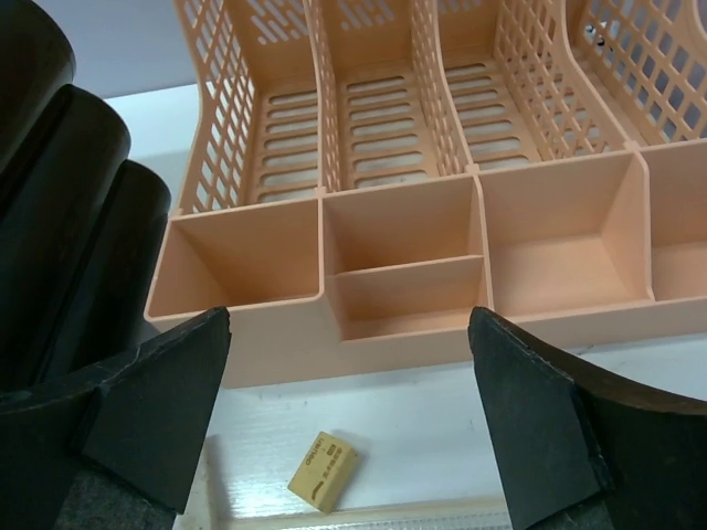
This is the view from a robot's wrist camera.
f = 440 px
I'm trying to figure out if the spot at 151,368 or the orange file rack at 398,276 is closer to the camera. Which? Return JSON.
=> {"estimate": "spot at 151,368"}
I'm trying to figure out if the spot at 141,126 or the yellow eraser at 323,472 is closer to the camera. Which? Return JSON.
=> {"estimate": "yellow eraser at 323,472"}
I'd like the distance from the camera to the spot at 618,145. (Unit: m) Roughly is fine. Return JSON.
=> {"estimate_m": 0.22}
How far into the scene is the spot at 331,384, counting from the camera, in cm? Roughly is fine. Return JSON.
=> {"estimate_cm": 25}
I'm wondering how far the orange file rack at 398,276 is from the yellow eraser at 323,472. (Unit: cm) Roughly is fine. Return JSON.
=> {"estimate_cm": 10}
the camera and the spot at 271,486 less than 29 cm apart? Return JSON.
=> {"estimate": true}
